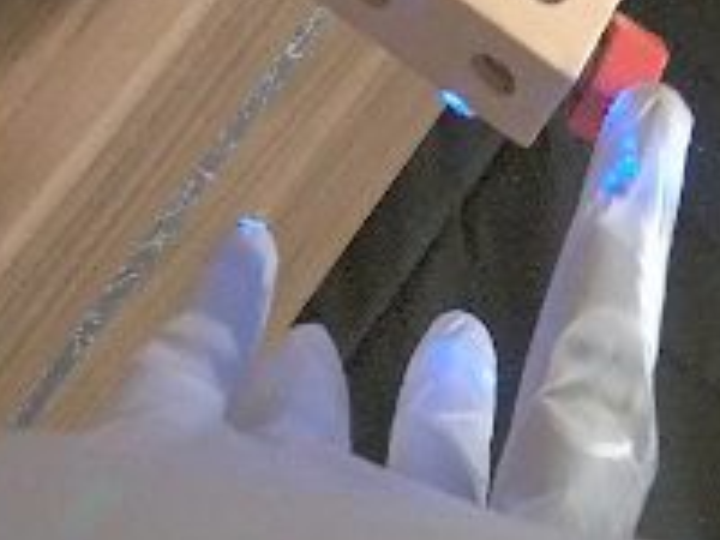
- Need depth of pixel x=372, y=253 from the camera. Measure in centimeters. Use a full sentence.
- Along the camera's viewing axis, pixel x=372, y=253 is 63.9 centimeters out.
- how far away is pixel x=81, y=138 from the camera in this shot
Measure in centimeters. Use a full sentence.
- From the lens, pixel x=81, y=138 is about 30.0 centimeters away.
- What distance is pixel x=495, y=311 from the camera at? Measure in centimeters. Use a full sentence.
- In this image, the depth of pixel x=495, y=311 is roughly 62.3 centimeters.
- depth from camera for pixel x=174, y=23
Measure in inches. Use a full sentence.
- The depth of pixel x=174, y=23 is 12.1 inches.
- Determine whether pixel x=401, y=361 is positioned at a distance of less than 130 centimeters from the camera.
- Yes.
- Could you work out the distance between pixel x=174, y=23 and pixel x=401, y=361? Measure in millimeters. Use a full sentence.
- As the crow flies, pixel x=174, y=23 to pixel x=401, y=361 is 359 millimeters.
